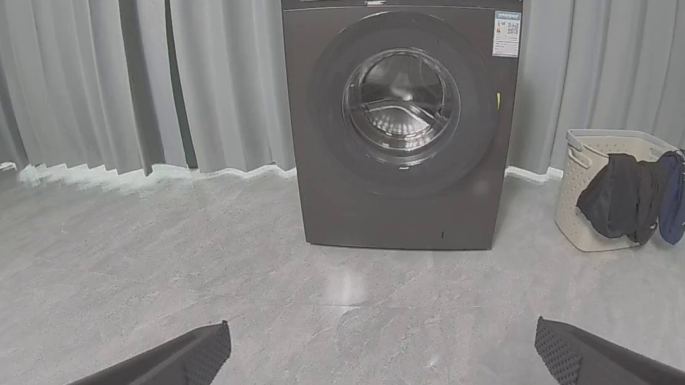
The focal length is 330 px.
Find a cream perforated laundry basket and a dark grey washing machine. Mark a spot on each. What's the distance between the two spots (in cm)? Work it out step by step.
Cream perforated laundry basket: at (588, 148), depth: about 88.5 cm
Dark grey washing machine: at (399, 47), depth: about 76.4 cm
Difference across the image: about 63.1 cm
Depth difference = 88.5 - 76.4 = 12.1 cm
Straight-line distance = sqrt(difference across the image^2 + depth difference^2) = sqrt(63.1^2 + 12.1^2) = 64.2 cm
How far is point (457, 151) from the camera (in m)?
0.82
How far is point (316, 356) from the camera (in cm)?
66.9
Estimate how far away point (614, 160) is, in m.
0.79
